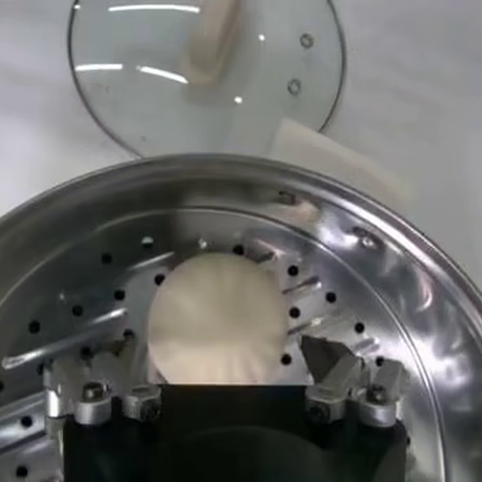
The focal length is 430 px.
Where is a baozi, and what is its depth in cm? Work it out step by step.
Pixel: (216, 318)
Edges: (148, 318), (288, 318)
Apparent size = 288 - 148 = 140 px
Real size ≈ 7.3 cm
Distance = focal length · real size / apparent size = 430 · 7.3 / 140 = 22.4 cm
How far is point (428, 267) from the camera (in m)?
0.194
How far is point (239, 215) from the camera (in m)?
0.255
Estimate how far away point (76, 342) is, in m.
0.243
